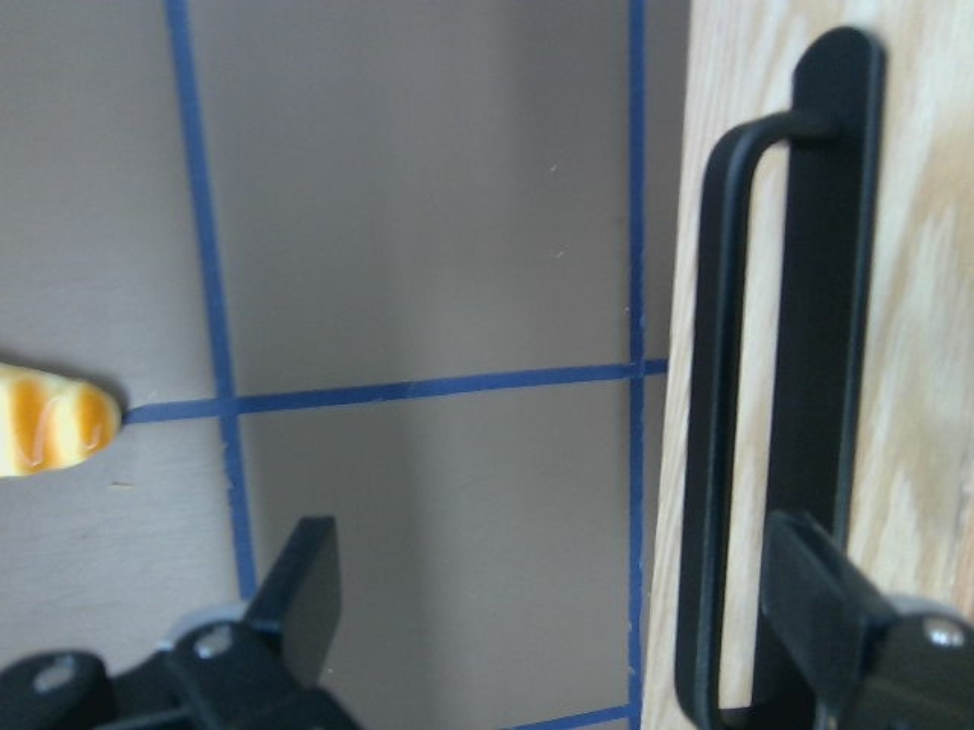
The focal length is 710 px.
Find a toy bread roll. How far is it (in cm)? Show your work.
Location: (54, 418)
Endpoints: (61, 376), (61, 469)
Apparent span = 469 - 376 = 93 px
Actual span ≈ 4.5 cm
Distance = focal length * actual span / apparent span = 710 * 4.5 / 93 = 34.4 cm
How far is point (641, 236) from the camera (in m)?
0.43
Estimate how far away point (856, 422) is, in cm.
19.2
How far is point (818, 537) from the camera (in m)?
0.13
